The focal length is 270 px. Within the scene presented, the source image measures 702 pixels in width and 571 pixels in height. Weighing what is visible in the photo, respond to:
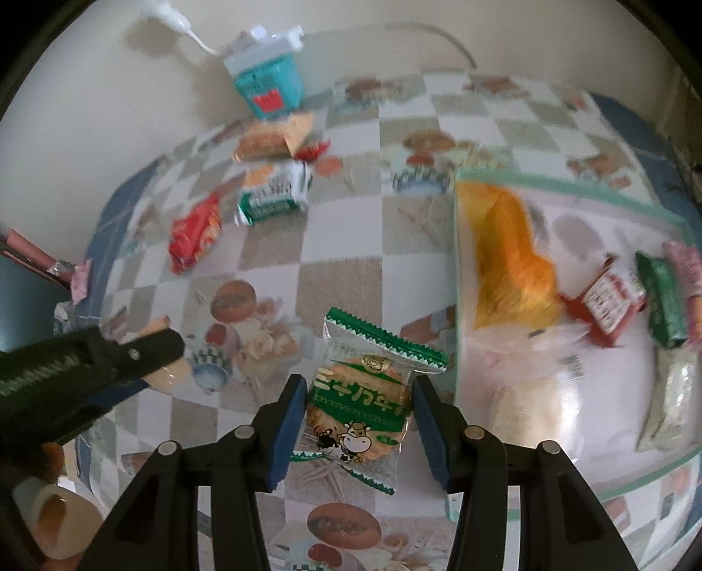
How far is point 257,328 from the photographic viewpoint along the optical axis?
0.696 feet

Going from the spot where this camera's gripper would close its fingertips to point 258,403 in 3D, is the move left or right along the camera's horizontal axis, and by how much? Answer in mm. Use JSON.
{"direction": "left", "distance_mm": 77}

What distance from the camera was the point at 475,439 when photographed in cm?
7.1

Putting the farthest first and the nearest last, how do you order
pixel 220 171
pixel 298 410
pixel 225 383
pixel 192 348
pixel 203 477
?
pixel 220 171 → pixel 192 348 → pixel 225 383 → pixel 298 410 → pixel 203 477

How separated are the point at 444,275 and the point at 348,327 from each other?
9.3 centimetres

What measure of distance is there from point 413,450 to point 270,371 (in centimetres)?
11.9

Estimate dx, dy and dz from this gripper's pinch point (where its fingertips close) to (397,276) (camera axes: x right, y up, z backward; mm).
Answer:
(29, 61, -67)

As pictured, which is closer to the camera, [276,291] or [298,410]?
[298,410]

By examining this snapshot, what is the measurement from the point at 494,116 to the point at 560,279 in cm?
21.7

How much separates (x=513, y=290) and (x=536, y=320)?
3.6 centimetres

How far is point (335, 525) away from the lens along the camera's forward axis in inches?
5.77

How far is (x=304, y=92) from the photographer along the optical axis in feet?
1.060

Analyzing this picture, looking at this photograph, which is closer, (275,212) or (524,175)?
(524,175)

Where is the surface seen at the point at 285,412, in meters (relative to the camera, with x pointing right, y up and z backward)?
(-0.025, -0.036, -0.088)

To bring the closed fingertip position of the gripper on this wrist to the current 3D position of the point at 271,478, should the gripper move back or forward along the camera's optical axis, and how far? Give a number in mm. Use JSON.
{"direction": "back", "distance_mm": 66}

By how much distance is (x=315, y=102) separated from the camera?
12.45 inches

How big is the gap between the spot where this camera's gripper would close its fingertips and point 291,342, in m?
0.088

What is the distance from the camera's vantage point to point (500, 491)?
49 mm

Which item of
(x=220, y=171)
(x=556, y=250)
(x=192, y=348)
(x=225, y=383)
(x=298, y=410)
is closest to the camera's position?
(x=298, y=410)

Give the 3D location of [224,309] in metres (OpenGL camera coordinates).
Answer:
(-0.121, 0.000, -0.228)

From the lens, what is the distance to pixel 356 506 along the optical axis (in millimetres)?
150

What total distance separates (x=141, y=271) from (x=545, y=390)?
470 millimetres

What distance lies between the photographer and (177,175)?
14.07 inches

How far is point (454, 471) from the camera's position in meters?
0.063

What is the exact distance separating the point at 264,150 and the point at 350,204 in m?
0.166

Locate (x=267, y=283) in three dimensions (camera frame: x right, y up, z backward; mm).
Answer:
(-76, 22, -223)

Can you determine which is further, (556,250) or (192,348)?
(192,348)
